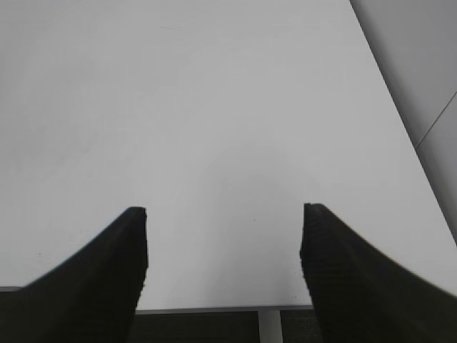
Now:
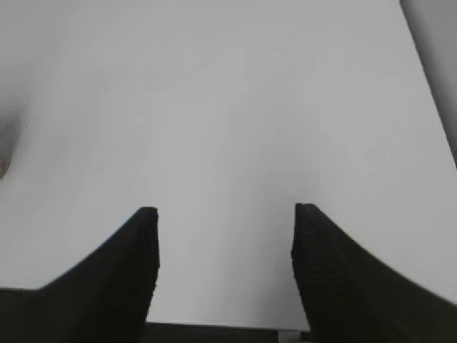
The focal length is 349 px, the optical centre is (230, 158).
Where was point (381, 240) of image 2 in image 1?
[347, 211]
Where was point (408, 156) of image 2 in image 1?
[364, 135]
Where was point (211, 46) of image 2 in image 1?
[171, 52]
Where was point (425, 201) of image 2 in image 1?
[385, 173]
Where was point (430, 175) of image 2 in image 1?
[387, 150]
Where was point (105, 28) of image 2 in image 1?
[66, 40]
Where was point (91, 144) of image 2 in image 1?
[49, 142]
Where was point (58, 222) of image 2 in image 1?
[13, 217]
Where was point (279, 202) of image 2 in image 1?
[245, 183]
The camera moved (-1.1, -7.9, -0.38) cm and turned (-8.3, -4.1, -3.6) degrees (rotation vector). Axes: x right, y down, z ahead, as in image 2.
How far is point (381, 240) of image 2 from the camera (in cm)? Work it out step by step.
Match in image 1: (347, 211)
Lens distortion: small
Without the rotation = (347, 211) rotated by (8.3, 4.1, 3.6) degrees = (372, 169)
Shift in y = 169 - 240 = -71 px
Pixels from centre = 169 - 158 = 11 px
Depth = (focal length × move down - pixels from centre × move ahead) / shift = (349 × (-7.9) - 11 × (-0.38)) / (-71) = (-2757.1 - (-4.18)) / (-71) = -2752.92 / (-71) = 38.8 cm
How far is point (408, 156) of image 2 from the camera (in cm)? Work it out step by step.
Match in image 1: (364, 135)
Lens distortion: small
Without the rotation = (364, 135) rotated by (8.3, 4.1, 3.6) degrees = (399, 92)
Shift in y = 92 - 156 = -64 px
Pixels from centre = 92 - 158 = -66 px
Depth = (focal length × move down - pixels from centre × move ahead) / shift = (349 × (-7.9) - (-66) × (-0.38)) / (-64) = (-2757.1 - 25.08) / (-64) = -2782.18 / (-64) = 43.5 cm
